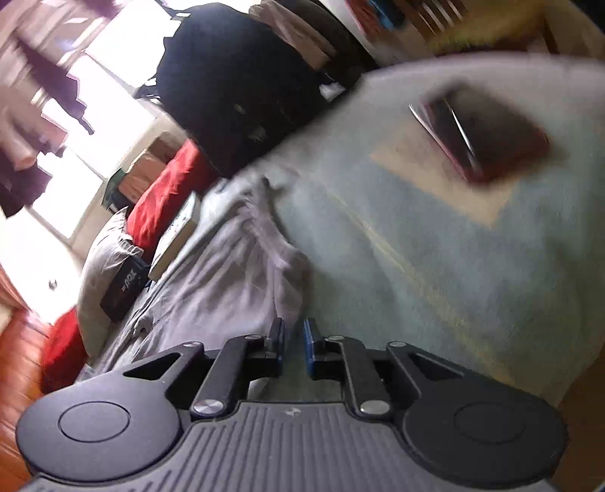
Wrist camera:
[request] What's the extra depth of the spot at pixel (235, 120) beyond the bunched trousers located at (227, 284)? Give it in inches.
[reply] 10.8
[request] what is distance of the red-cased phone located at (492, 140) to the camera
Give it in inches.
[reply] 6.5
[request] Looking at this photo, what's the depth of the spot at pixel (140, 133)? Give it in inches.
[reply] 82.3
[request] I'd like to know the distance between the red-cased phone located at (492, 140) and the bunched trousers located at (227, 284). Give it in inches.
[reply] 11.0
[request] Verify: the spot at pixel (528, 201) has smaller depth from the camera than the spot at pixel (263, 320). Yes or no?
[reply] yes
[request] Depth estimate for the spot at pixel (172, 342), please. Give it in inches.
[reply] 11.8
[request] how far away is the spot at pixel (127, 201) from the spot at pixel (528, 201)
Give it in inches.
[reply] 84.4
